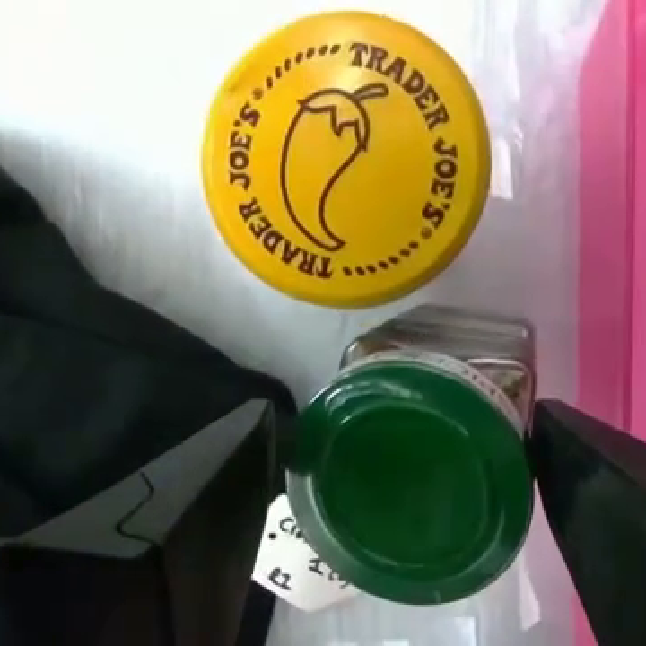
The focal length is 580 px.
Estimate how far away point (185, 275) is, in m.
0.229
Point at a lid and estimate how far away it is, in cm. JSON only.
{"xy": [347, 140], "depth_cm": 9.9}
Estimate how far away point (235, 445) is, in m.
0.081
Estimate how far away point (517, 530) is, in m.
0.096
